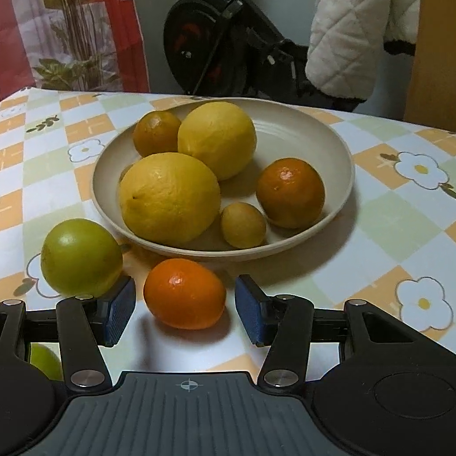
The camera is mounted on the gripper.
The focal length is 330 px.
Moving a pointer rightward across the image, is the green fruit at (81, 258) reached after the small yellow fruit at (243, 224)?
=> no
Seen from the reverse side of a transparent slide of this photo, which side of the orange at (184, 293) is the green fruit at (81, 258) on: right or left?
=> right
